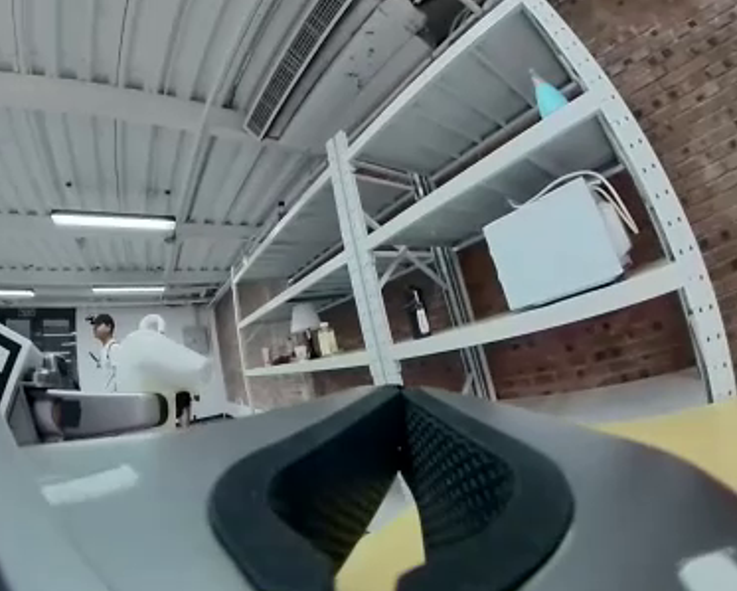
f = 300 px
Operator: Give the depth of the surface at column 218, row 214 relative to the camera.
Robot: About 340 centimetres from the camera.
Operator: Camera-to-surface at column 508, row 396 range?
Robot: Maybe 138 centimetres.
Operator: Find the depth of the surface at column 572, row 295.
Robot: Around 60 centimetres.
Operator: How far does the camera sit from the surface at column 283, row 257?
Robot: Maybe 232 centimetres.
Operator: The surface at column 249, row 153 or the surface at column 153, row 269, which one's closer?
Robot: Pretty sure it's the surface at column 249, row 153.
